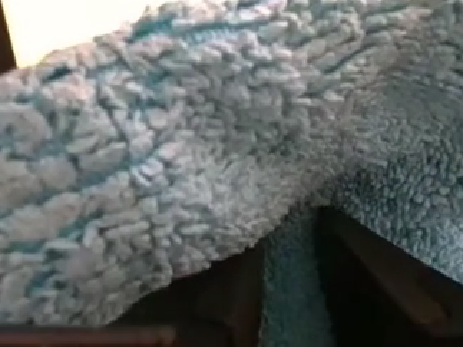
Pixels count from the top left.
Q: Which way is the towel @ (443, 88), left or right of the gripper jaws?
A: right
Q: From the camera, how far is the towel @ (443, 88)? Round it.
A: 0.08 metres
